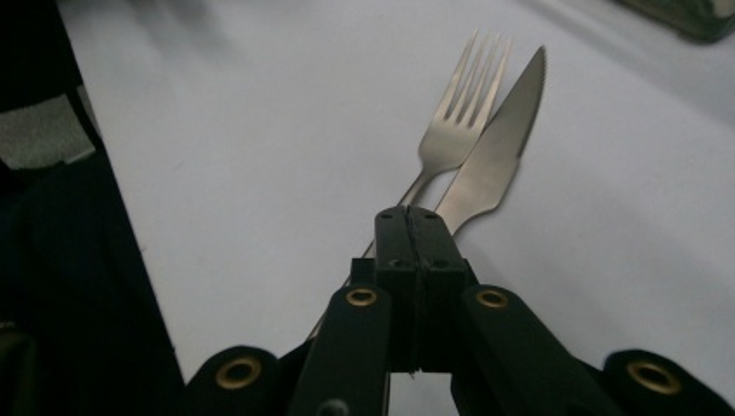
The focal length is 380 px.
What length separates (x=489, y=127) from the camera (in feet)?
0.55

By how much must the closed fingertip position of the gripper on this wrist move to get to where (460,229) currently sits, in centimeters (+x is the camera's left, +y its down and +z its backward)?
(-2.8, 0.2, -3.6)

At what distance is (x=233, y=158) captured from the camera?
7.39 inches

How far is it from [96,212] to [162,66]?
0.391 ft

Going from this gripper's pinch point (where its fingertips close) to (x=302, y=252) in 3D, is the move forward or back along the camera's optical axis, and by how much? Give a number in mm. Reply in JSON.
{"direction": "forward", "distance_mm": 44}

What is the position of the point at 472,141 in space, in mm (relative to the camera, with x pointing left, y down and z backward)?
(-46, -29, -164)

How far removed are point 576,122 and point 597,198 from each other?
38mm

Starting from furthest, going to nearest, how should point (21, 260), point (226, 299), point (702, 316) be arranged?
point (21, 260) > point (226, 299) > point (702, 316)

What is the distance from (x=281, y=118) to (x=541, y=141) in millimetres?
125

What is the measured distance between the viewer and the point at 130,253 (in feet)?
0.84

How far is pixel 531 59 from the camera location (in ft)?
0.60

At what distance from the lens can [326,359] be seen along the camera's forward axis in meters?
0.05

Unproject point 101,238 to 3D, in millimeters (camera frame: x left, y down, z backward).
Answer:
(185, 21, -261)

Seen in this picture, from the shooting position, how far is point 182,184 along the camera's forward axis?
185 mm

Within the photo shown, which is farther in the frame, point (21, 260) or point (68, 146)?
point (68, 146)

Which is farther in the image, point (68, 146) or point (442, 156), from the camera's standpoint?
point (68, 146)

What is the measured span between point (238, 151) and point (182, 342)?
9.2cm

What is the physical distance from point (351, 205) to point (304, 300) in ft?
0.14

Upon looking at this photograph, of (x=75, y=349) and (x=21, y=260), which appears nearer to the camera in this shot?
(x=75, y=349)

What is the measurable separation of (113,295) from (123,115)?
11.7 cm

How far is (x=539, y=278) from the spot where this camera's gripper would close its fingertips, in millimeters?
60

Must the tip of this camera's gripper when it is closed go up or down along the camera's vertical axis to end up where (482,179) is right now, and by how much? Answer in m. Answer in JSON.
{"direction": "up", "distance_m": 0.018}

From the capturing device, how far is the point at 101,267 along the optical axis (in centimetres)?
25.2

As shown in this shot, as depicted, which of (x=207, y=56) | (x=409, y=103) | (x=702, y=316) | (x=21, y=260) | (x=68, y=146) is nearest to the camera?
(x=702, y=316)

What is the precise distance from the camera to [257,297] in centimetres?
15.0

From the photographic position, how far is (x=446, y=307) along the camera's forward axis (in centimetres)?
7.4

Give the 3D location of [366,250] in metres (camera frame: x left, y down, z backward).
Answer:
(0.000, 0.017, -0.149)
